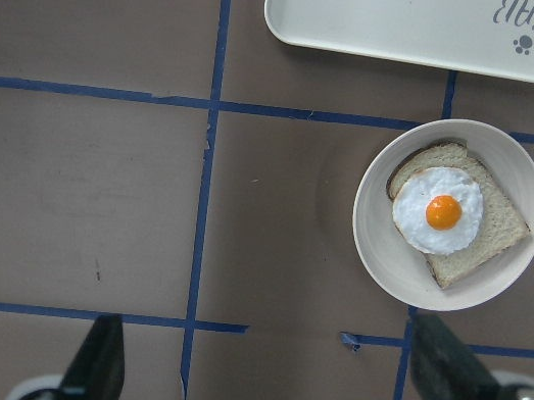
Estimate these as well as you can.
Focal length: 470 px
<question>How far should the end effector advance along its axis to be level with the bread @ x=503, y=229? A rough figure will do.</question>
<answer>32 cm</answer>
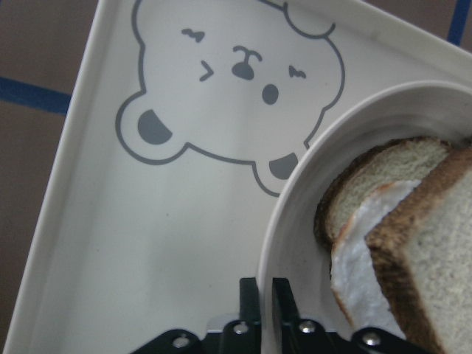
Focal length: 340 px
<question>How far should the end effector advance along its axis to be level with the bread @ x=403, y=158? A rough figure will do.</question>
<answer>2 cm</answer>
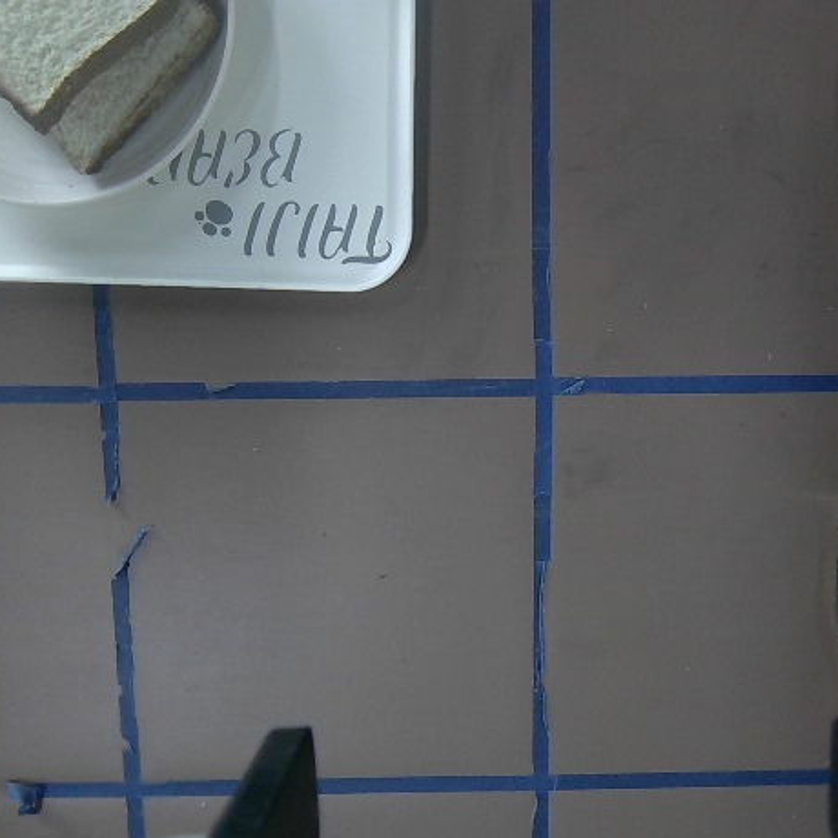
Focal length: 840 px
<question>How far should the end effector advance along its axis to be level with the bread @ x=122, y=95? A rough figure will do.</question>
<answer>29 cm</answer>
